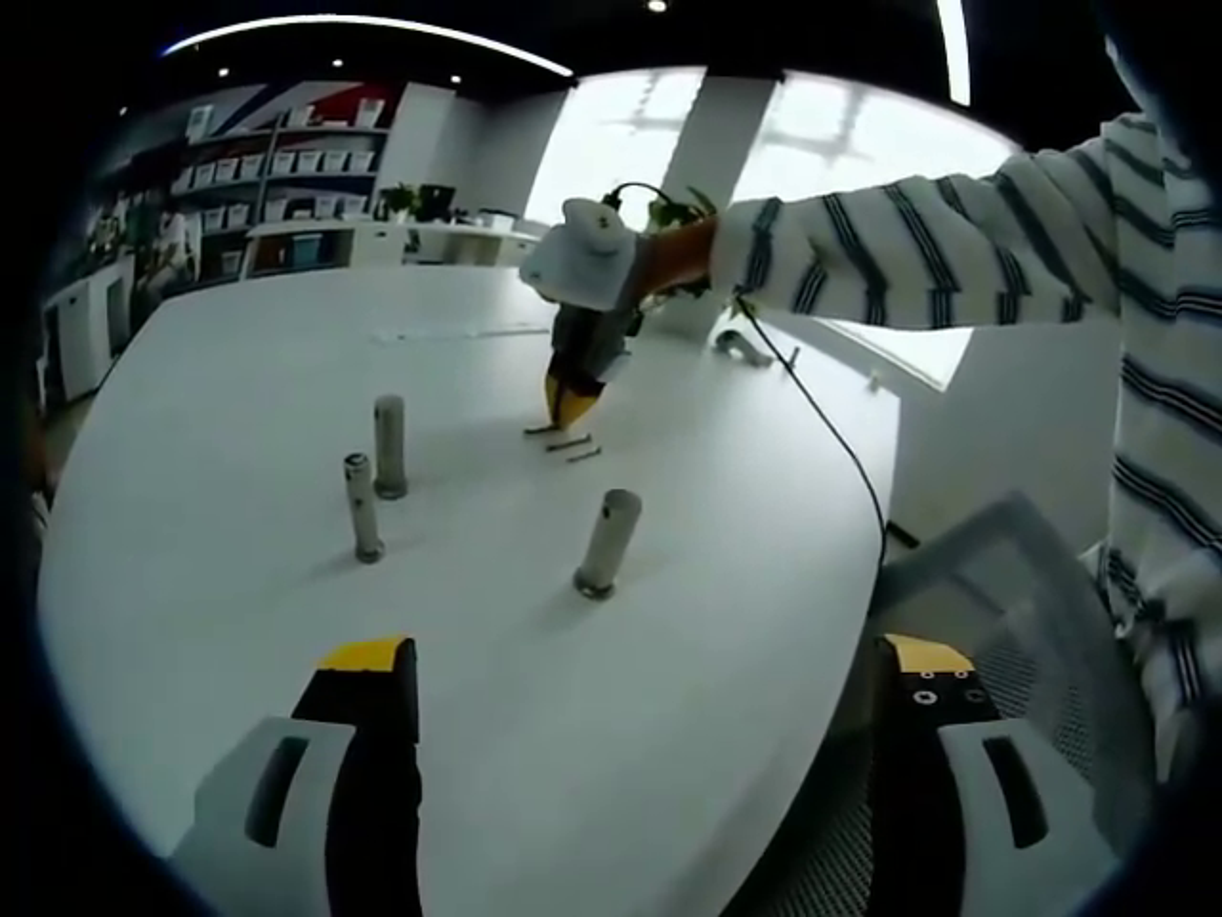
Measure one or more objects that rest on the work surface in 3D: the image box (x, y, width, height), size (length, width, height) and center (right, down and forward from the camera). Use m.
- gray metal cylinder: [344, 453, 40, 111]; [0.015, 0.010, 0.063]; [-0.129, 0.028, 0.180] m
- gray metal cylinder: [573, 489, 69, 111]; [0.018, 0.016, 0.066]; [-0.003, 0.050, 0.209] m

